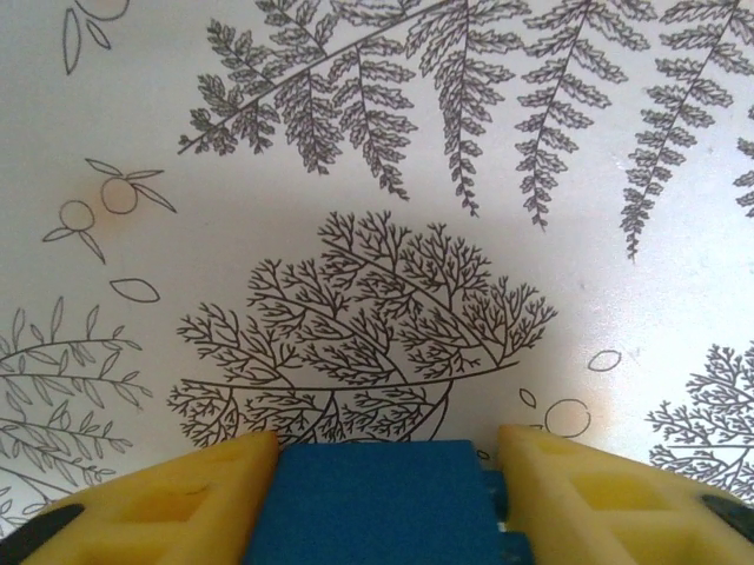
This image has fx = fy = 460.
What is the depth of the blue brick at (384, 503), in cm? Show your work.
Actual span ≈ 4.4 cm
Edge pixels: (264, 503), (504, 503)
Apparent span = 504 − 264 = 240 px
Distance from the camera = focal length × actual span / apparent span = 460 × 4.4 / 240 = 8.4 cm
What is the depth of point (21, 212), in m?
0.08
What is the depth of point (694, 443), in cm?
9.2
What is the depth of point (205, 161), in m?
0.08
